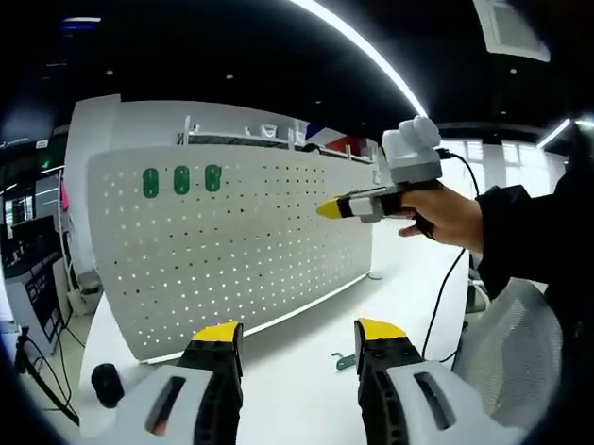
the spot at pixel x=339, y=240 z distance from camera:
52.4 cm
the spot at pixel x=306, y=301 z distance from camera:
46.6 cm
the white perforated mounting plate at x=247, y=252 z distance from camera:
35.5 cm
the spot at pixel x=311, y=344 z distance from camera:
33.4 cm
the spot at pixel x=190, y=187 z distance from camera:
27.9 cm
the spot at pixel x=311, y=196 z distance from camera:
44.3 cm
